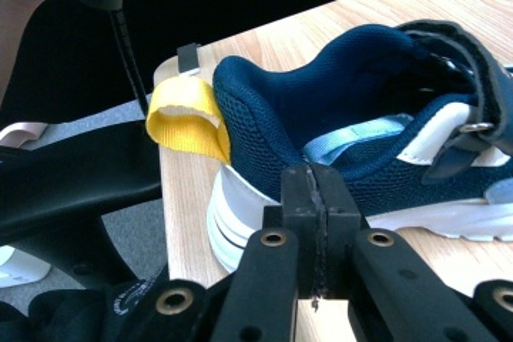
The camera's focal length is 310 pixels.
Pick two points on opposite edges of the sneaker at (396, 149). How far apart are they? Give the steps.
Actual size ~ 9.6 cm
Edges: (383, 26), (404, 226)
Apparent size = sqrt((404 - 383)**2 + (226 - 26)**2) = 201 px
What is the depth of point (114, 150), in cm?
27.2
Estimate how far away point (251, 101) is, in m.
0.105
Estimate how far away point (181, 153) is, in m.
0.235
